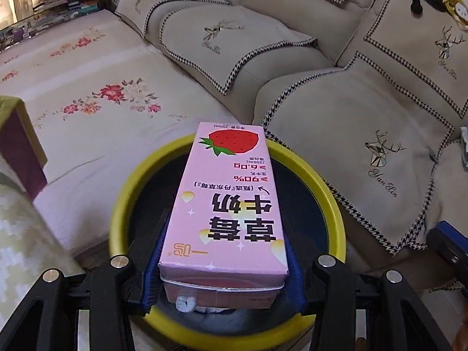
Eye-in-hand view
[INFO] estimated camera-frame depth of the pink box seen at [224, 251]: 8.5 centimeters.
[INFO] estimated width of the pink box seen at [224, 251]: 4.7 centimeters.
